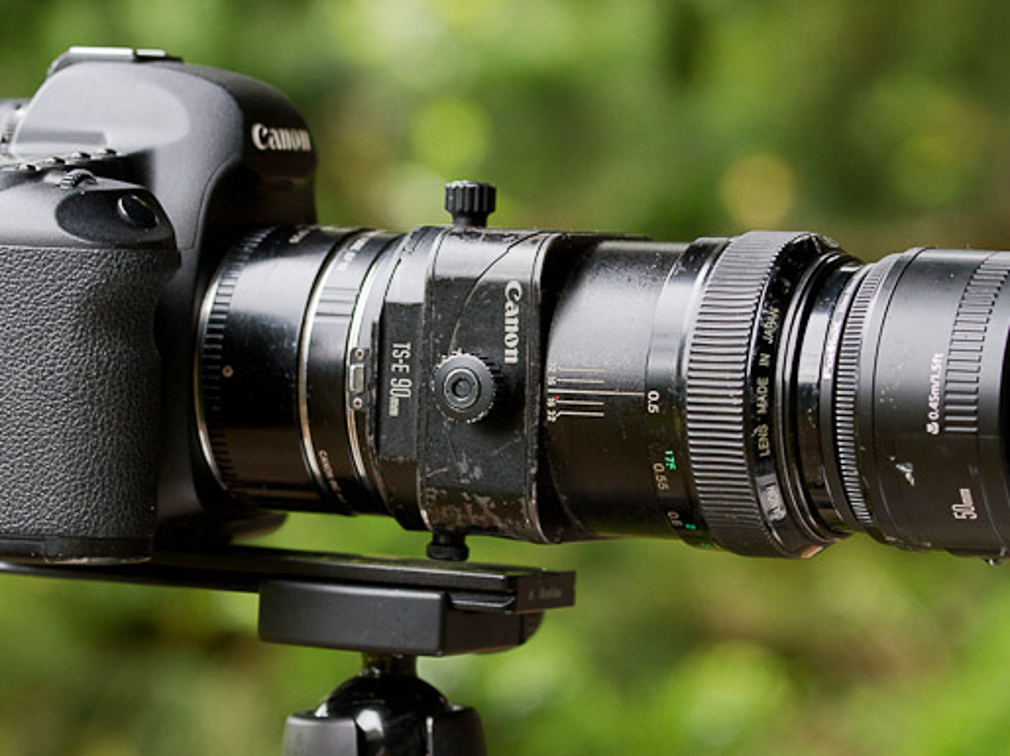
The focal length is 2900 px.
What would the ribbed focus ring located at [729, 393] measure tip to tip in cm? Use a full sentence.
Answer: The maximum extent of the ribbed focus ring located at [729, 393] is roughly 6.9 centimeters.
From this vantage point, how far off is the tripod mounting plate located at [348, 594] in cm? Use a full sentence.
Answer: The depth at the tripod mounting plate located at [348, 594] is 68.6 centimeters.
